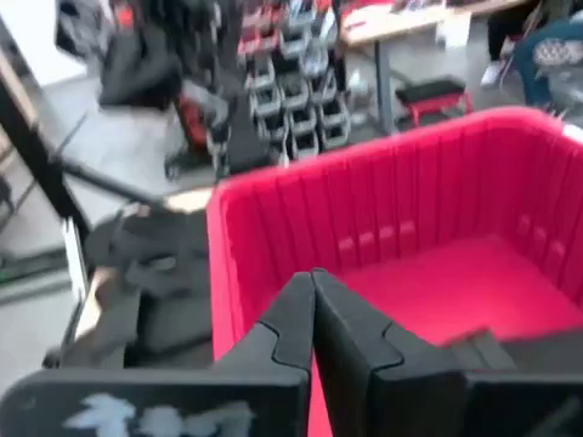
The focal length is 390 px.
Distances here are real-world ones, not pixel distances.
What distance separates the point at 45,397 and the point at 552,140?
22.40 inches

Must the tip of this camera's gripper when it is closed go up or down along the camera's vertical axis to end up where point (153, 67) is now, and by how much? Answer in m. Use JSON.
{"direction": "up", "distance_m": 0.151}

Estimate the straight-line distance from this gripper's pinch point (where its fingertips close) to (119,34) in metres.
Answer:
0.328

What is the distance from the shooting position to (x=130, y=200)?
2.436 feet

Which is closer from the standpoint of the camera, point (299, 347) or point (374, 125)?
point (299, 347)

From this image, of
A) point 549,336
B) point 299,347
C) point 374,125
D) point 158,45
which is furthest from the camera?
point 374,125

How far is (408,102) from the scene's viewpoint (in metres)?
2.453

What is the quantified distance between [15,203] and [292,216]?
3.313m

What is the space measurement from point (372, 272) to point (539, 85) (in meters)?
2.306

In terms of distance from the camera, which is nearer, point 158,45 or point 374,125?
point 158,45

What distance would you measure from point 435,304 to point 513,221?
17.6 cm

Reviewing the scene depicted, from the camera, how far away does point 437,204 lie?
0.581 meters

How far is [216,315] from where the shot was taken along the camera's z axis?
0.332 meters

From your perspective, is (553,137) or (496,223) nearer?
(553,137)

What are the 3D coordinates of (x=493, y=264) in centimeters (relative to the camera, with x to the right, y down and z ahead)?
(29.3, 6.6, 58.5)

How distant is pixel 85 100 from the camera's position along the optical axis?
4.528m

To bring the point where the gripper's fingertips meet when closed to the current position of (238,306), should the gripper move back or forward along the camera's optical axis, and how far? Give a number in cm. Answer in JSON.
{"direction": "forward", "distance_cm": 24.0}

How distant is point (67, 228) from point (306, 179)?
497 mm

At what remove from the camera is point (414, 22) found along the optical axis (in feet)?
7.343

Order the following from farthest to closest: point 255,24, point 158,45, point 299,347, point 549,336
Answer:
1. point 255,24
2. point 549,336
3. point 158,45
4. point 299,347

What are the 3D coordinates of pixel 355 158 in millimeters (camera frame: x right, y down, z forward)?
(82, -78, 518)

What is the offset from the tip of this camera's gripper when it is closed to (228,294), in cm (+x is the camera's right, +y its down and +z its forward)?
(-6.1, 4.9, 24.2)

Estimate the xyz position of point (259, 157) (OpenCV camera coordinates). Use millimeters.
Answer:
(-59, -110, 708)

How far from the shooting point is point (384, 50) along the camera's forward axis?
2537mm

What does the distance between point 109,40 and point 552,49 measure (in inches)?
97.40

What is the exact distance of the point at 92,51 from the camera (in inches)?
13.80

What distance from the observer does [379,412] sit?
0.185ft
